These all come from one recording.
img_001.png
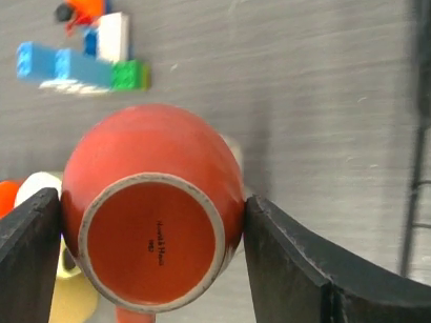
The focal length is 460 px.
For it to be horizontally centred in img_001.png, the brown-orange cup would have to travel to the right.
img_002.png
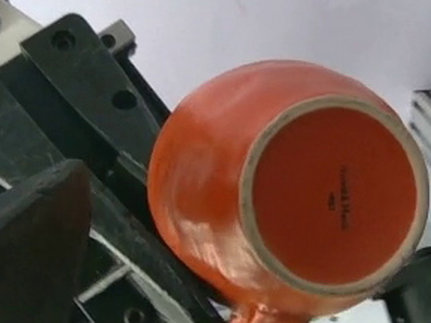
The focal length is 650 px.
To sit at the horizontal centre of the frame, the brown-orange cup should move left.
